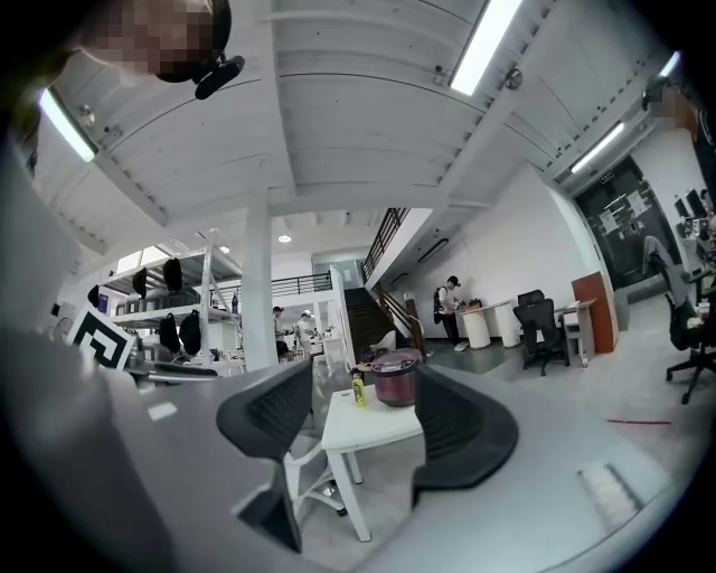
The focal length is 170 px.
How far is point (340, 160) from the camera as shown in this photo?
5.262 ft

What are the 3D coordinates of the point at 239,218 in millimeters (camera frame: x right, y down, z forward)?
(-1492, -760, 1700)

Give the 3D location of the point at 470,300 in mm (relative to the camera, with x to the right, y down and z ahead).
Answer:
(2378, 424, 3334)

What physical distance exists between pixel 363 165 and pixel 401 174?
21.01 inches

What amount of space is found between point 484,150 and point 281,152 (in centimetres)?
239.2

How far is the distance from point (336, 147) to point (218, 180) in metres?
1.360

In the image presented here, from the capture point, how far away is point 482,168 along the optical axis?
184.2 cm

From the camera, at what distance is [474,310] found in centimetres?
285.1

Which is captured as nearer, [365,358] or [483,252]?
[365,358]

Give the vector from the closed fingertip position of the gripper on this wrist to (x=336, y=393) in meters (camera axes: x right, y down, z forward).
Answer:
(-0.173, 0.701, 0.891)

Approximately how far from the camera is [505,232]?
2341 millimetres

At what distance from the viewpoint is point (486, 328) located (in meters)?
2.791

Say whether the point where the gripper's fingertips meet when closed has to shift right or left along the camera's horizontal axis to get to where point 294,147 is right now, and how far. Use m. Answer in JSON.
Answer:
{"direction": "left", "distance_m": 0.661}

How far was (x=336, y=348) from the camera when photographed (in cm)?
348.8

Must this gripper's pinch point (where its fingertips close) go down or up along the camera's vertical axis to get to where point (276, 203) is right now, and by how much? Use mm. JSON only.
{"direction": "up", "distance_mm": 947}

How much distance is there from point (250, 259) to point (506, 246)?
12.229 ft

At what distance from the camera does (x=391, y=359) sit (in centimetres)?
75.4

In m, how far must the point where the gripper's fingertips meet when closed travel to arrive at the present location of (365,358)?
1.946

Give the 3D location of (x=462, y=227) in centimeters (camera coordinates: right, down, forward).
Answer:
(219.1, -118.0, 328.6)

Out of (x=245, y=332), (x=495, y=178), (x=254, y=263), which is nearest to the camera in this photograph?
(x=245, y=332)

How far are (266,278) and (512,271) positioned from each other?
3.604 m

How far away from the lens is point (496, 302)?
2.696m

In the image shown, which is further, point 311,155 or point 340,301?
point 340,301

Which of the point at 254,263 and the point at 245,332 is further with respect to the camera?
the point at 254,263

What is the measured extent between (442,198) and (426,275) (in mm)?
2845

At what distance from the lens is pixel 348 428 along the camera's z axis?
562mm

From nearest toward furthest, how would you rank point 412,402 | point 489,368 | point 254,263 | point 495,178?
point 412,402, point 254,263, point 489,368, point 495,178
